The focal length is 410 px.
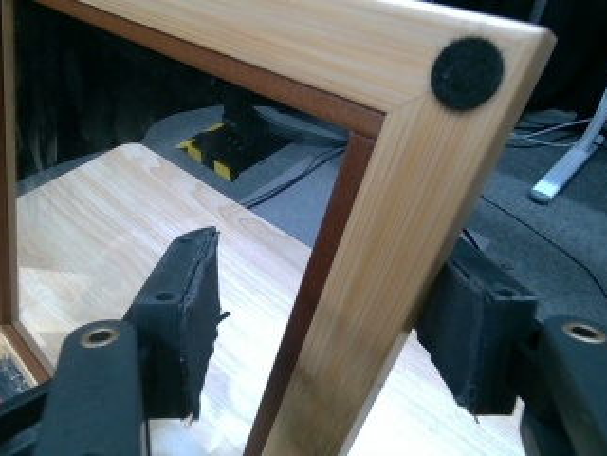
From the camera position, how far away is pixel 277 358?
87 mm

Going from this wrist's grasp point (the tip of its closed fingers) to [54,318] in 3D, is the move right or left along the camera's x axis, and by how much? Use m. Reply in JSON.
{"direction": "left", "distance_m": 0.134}

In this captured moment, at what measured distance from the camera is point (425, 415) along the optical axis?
0.972ft

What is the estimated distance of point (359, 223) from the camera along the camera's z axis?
70 mm

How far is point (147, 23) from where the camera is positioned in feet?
0.294

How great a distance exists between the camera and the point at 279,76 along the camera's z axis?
0.240ft

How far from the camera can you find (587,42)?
64.56 inches

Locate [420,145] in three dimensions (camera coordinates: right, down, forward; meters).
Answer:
(0.017, -0.012, 0.062)

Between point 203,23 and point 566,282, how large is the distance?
4.506ft

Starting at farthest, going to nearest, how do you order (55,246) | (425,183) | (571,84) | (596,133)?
(571,84), (596,133), (55,246), (425,183)

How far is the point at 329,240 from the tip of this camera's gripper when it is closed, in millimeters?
39

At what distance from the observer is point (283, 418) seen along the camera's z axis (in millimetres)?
89

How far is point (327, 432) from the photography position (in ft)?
0.273

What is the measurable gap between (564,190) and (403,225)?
1.687 metres

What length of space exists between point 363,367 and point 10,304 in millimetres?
245

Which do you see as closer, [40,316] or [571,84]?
[40,316]

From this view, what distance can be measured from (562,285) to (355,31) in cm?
135.4

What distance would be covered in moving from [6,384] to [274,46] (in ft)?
0.858

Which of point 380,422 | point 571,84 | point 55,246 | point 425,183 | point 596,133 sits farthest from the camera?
point 571,84

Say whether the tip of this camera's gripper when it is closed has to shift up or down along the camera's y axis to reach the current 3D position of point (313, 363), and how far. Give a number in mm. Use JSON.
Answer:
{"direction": "down", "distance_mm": 20}

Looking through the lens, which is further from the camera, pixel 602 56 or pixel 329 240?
pixel 602 56

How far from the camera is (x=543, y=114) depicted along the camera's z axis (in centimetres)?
183.5

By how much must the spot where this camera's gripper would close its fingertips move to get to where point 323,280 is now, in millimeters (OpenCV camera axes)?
(2, 3, -37)

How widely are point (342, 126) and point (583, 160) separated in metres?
1.825

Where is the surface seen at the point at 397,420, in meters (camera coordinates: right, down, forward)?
(0.066, 0.135, 0.293)

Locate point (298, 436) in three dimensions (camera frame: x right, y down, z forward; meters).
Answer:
(-0.001, 0.044, 0.087)

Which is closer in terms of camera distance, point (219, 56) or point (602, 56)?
point (219, 56)
